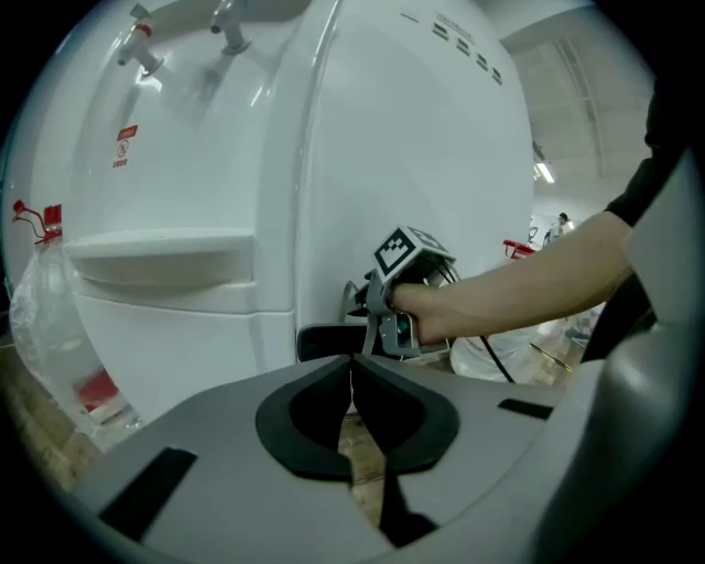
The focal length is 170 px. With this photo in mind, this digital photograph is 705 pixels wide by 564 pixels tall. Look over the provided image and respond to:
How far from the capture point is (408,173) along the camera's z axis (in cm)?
37.3

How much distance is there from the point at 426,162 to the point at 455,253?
0.300 metres

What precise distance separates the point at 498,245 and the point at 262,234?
836 millimetres

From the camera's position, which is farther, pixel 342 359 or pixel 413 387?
pixel 342 359

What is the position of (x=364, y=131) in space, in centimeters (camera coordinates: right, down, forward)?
(2.8, -34.7, 31.2)

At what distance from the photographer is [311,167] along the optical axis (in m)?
0.313

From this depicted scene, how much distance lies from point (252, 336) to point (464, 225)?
24.43 inches

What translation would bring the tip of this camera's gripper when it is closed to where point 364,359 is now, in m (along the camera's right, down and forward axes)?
(0.000, -0.003, -0.012)

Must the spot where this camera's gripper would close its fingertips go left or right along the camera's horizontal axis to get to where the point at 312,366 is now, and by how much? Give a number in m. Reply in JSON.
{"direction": "left", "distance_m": 0.031}

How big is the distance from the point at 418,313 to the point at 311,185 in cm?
32.5

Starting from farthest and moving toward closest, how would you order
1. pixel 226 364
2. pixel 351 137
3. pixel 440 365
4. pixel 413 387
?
pixel 440 365 > pixel 351 137 > pixel 226 364 > pixel 413 387

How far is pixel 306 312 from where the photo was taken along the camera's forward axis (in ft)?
1.363

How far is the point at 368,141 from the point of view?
0.323m

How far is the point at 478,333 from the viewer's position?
0.507ft

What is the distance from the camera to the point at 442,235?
1.512ft

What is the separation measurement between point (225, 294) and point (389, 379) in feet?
0.396

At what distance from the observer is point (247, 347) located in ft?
0.400

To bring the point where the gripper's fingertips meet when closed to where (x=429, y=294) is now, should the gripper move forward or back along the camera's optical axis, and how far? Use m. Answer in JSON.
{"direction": "forward", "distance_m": 0.071}

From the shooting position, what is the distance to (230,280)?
0.102 metres

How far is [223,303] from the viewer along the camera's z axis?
10.4 centimetres

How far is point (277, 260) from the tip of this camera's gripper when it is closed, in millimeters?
95

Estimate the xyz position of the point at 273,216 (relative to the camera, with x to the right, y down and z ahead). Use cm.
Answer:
(-5.8, -4.7, 11.3)

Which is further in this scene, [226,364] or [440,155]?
[440,155]

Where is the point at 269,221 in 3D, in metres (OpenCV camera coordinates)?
(-0.062, -0.043, 0.113)

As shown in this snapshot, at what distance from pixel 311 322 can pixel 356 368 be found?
35.3 centimetres

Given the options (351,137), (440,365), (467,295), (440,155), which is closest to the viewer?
(467,295)

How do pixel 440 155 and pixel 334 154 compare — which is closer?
pixel 334 154
